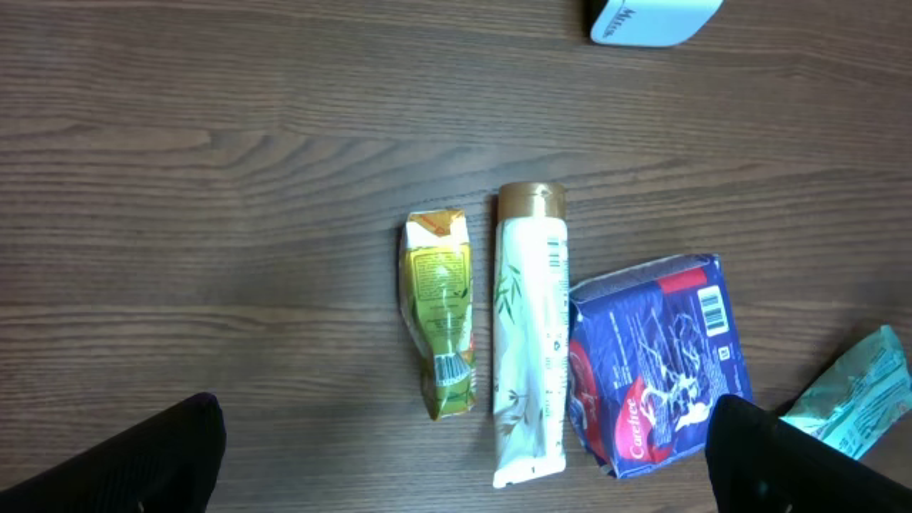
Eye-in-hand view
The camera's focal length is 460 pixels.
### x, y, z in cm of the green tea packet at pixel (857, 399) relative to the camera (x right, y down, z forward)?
(31.6, 11.2, 36.2)

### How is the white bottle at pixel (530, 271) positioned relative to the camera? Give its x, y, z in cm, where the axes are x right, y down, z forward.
(4.8, 0.9, 30.7)

